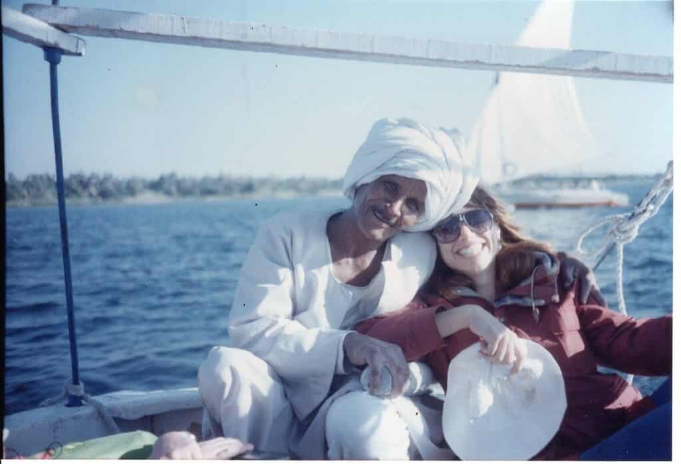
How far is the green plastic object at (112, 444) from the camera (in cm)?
211.3
